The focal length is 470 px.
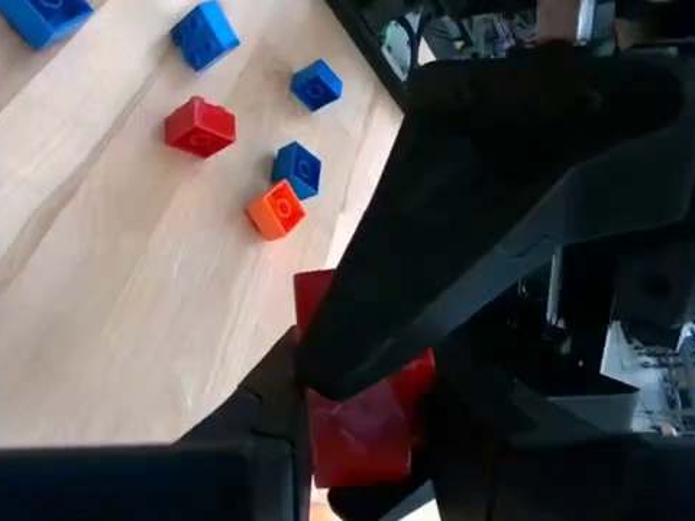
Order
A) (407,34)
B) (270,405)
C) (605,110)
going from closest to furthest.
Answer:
(270,405) < (605,110) < (407,34)

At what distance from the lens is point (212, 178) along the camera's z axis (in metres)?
0.310

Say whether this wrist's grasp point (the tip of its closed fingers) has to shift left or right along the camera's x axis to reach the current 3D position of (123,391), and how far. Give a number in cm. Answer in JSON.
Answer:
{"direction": "left", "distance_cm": 11.8}

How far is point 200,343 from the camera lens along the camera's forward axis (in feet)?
0.909

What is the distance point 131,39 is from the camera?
10.96 inches

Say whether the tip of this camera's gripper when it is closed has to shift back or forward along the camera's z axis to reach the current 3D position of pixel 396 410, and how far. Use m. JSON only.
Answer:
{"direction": "back", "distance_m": 0.026}

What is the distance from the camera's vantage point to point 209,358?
28.0 centimetres

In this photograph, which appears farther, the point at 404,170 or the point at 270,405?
the point at 404,170

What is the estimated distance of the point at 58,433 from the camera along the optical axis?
204mm

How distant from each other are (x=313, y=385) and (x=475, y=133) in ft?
0.211

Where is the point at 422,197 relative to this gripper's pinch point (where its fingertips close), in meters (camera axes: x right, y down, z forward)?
(0.012, -0.031, -0.017)

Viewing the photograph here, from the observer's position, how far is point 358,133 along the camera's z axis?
482 millimetres

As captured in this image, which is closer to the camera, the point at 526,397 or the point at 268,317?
the point at 526,397

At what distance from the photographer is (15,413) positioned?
0.629 ft

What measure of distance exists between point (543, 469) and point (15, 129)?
25.8 cm

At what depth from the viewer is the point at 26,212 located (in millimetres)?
211

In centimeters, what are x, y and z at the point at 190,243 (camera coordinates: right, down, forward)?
(-9.8, -1.0, 28.5)

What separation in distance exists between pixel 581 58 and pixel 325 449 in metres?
0.085

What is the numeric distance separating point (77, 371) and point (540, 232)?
8.59 inches

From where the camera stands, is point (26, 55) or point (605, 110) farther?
point (26, 55)

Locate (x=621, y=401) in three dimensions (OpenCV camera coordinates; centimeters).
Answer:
(6.6, 3.4, 11.9)

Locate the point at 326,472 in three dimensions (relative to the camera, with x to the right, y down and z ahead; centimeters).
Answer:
(-0.4, 3.9, 8.5)

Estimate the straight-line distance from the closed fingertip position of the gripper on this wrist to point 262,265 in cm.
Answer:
23.2

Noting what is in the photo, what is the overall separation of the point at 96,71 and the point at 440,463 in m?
0.275

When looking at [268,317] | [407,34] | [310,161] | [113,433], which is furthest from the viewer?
[407,34]

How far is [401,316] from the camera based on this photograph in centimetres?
7.5

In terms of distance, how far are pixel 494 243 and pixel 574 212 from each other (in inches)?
0.79
